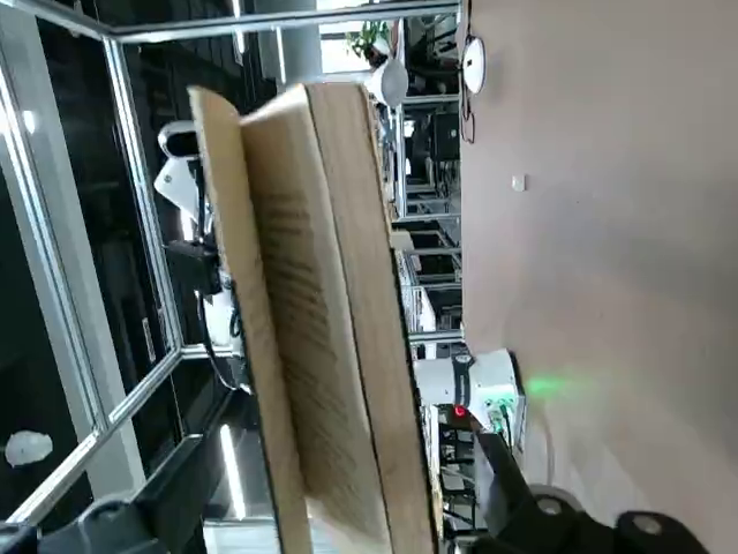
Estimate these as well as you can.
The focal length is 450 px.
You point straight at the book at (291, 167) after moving 17 mm to the left and 91 mm up.
